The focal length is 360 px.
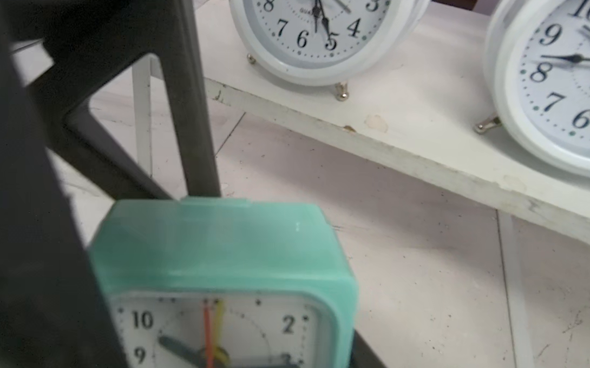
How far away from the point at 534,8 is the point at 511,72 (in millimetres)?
22

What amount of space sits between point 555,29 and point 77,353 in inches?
7.33

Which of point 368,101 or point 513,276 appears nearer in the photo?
point 368,101

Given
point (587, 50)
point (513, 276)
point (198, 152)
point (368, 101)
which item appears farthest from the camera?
point (513, 276)

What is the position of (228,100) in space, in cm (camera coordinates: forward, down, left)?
(18.1, -4.0, 3.5)

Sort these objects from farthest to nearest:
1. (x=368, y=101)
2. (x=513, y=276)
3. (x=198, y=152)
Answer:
(x=513, y=276) → (x=368, y=101) → (x=198, y=152)

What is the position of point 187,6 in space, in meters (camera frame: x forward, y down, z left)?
(0.094, -0.046, 0.030)

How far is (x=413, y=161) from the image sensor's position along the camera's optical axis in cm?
17.7

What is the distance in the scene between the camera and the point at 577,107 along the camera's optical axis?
171mm

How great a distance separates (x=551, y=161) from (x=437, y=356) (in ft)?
0.590

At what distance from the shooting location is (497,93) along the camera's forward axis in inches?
6.60

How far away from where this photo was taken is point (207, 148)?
0.339 ft

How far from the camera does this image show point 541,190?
17.7 cm

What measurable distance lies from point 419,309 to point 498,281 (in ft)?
0.278

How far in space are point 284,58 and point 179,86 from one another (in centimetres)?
8.7

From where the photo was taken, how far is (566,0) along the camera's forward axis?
0.154m

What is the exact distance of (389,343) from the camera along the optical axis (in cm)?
30.0

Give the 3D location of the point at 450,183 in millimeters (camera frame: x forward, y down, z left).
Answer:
(178, -2, -64)

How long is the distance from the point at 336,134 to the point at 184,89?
0.095 m

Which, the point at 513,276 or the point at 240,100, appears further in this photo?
the point at 513,276

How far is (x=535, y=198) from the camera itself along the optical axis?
173 mm

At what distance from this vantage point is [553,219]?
17.7 centimetres

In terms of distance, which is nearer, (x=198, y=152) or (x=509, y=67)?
(x=198, y=152)
